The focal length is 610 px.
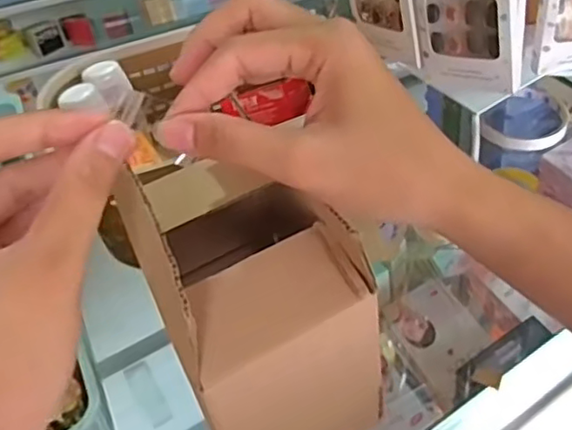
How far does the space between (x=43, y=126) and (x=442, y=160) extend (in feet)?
0.474

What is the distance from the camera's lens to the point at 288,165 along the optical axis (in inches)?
8.92

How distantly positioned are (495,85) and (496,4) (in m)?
0.061

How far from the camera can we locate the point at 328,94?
0.227 meters

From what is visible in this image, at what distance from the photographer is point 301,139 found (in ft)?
0.735

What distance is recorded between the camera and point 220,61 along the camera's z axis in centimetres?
23.8

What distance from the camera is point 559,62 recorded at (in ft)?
1.345

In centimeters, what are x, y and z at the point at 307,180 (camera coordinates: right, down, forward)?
(1.0, -1.4, 22.8)

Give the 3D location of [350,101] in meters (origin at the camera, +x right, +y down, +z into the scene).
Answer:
(0.025, -0.043, 0.223)

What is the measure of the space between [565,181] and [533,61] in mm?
172

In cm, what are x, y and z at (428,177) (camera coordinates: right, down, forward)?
(5.6, -1.5, 22.7)

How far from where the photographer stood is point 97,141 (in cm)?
23.0

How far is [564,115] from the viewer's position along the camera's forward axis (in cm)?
50.5

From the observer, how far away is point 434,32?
0.410 metres

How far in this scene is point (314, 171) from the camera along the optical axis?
0.226 m
